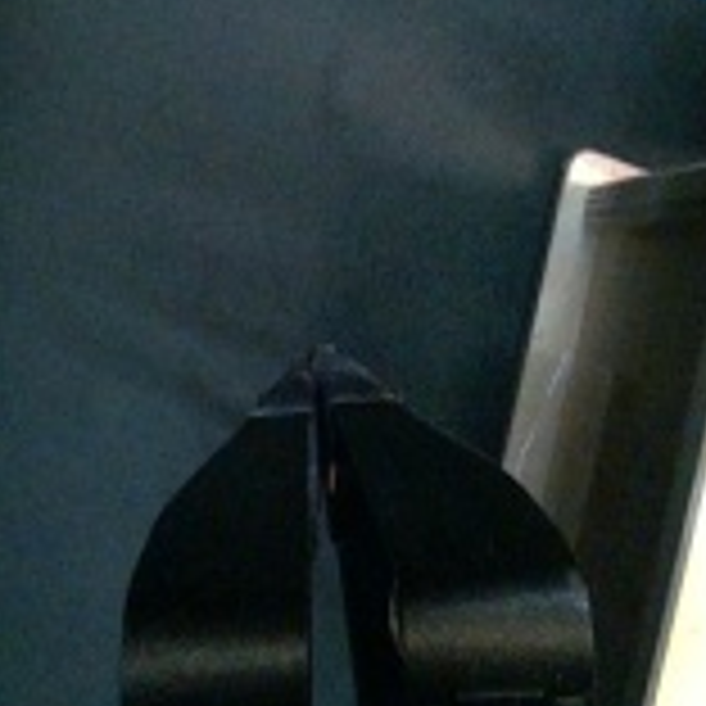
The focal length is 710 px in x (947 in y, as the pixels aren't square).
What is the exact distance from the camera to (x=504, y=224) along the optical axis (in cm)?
24.9

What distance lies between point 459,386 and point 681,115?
10.4 centimetres

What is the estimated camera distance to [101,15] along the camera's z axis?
0.763 feet

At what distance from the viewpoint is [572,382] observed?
23.9 centimetres

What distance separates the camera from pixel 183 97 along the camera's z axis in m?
0.24

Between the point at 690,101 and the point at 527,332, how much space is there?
0.270ft

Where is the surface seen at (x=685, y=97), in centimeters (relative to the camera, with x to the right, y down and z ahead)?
(11.5, -6.7, 25.0)

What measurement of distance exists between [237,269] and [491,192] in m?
0.09

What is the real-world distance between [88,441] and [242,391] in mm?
56

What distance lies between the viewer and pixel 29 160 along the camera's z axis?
0.23m

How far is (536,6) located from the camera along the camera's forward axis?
0.24 meters

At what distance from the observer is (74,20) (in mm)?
232

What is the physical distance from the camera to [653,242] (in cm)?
19.9

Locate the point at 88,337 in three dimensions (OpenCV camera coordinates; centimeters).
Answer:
(-9.3, -0.4, 24.2)
